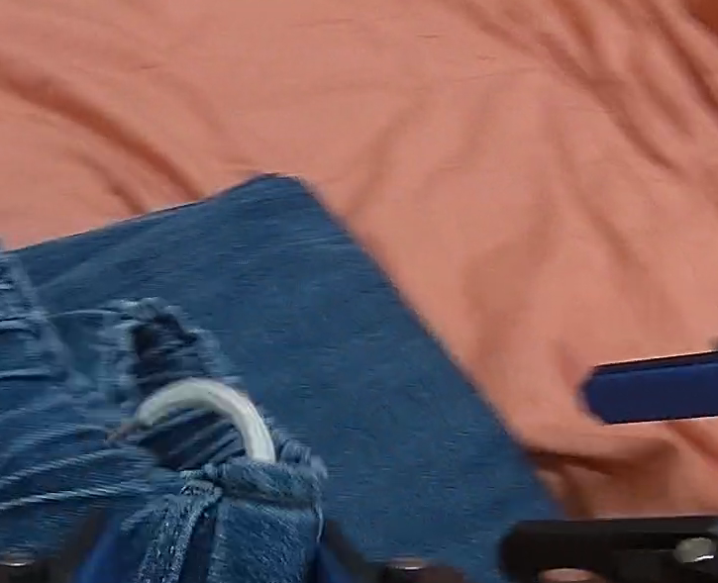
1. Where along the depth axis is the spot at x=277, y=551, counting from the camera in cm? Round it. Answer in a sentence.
The spot at x=277, y=551 sits 13 cm from the camera.
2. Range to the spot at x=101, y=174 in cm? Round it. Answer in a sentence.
The spot at x=101, y=174 has a depth from the camera of 30 cm.
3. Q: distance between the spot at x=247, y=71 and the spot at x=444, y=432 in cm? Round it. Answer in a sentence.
The 3D distance between the spot at x=247, y=71 and the spot at x=444, y=432 comes to 22 cm.
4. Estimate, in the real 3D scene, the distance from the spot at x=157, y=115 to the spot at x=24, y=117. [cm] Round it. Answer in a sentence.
A string stretched from the spot at x=157, y=115 to the spot at x=24, y=117 would measure 6 cm.
